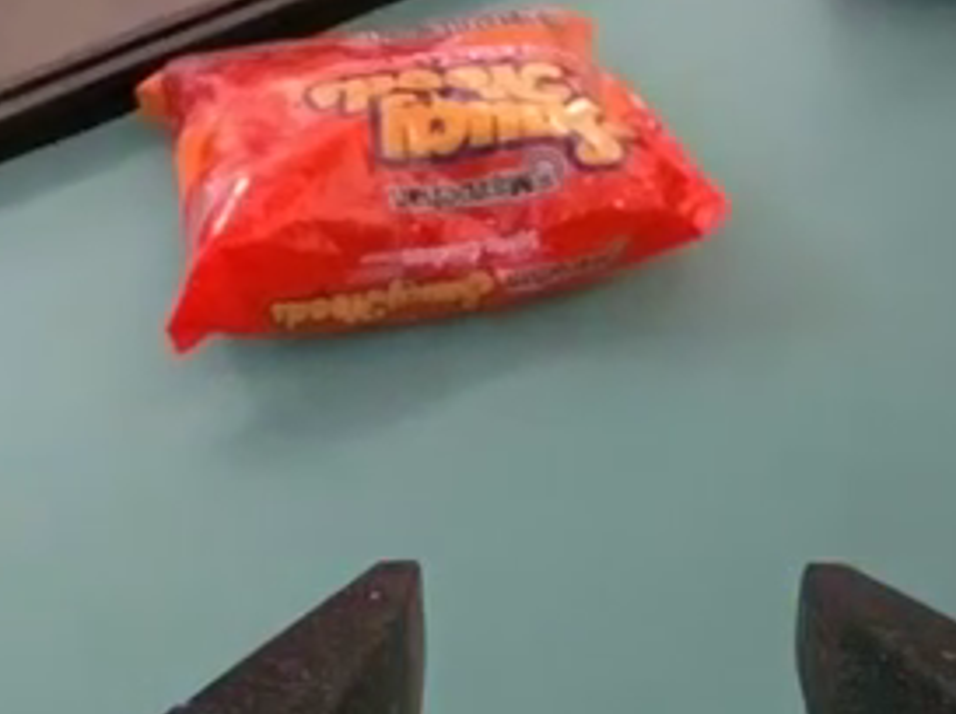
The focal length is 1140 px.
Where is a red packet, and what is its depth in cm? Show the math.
Pixel: (428, 169)
Edges: (180, 204), (673, 139)
Size in the image = √((673 − 180)² + (204 − 139)²) = 497 px
True size ≈ 13.8 cm
Distance = focal length × true size / size in the image = 1140 × 13.8 / 497 = 31.7 cm
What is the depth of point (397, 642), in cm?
9.0
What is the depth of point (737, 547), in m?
0.27
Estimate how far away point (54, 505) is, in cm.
27.7
